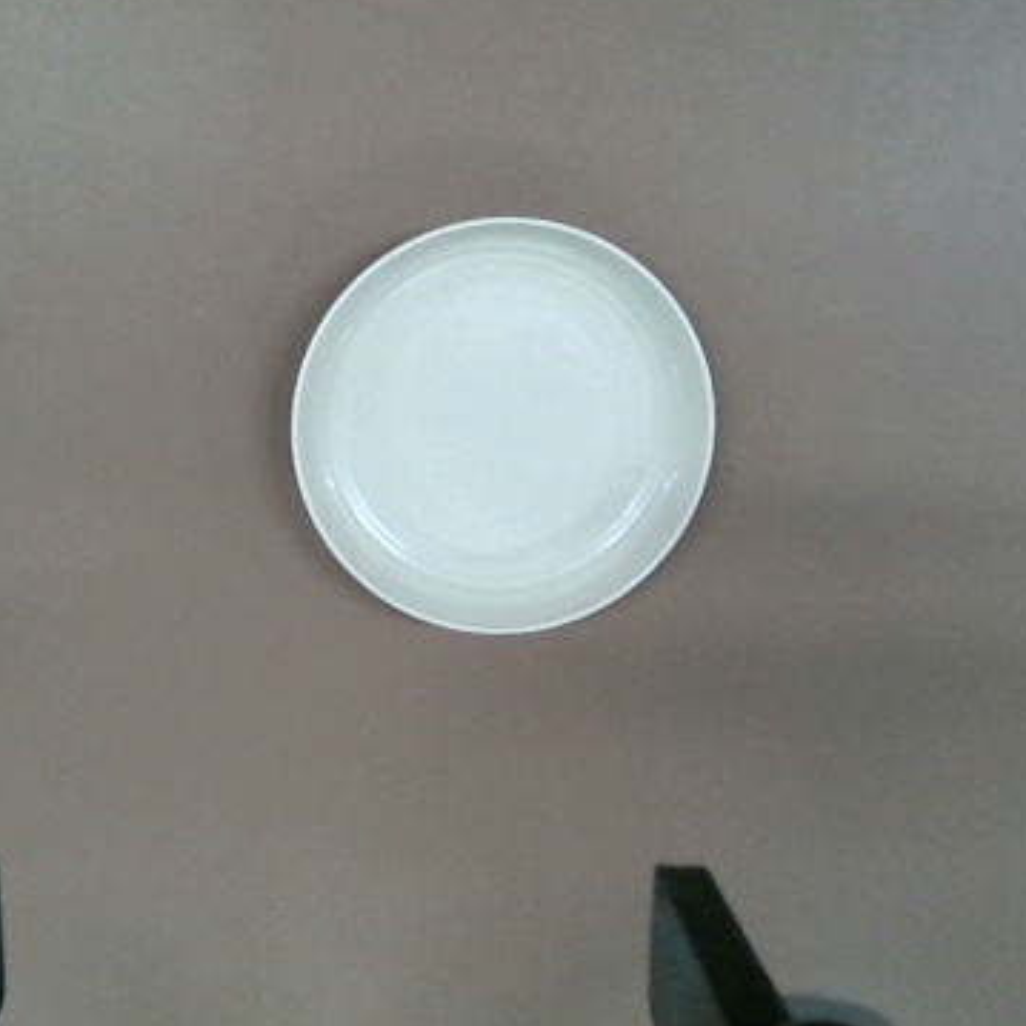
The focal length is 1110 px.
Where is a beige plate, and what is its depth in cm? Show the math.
Pixel: (507, 427)
Endpoints: (290, 425), (715, 425)
Size in pixels = 715 - 290 = 425 px
Actual size ≈ 20.0 cm
Distance from the camera = focal length × actual size / size in pixels = 1110 × 20.0 / 425 = 52.2 cm
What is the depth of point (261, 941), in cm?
60.7
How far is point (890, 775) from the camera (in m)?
0.586
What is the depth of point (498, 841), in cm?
59.4
